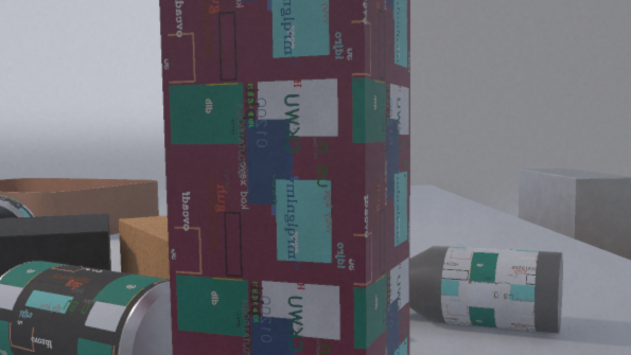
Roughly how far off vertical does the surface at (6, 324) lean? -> 10°
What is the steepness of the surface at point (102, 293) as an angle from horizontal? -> 33°
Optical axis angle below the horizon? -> 4°
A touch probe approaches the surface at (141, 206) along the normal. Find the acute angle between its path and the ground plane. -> 0°
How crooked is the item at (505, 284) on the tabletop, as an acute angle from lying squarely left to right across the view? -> 23°
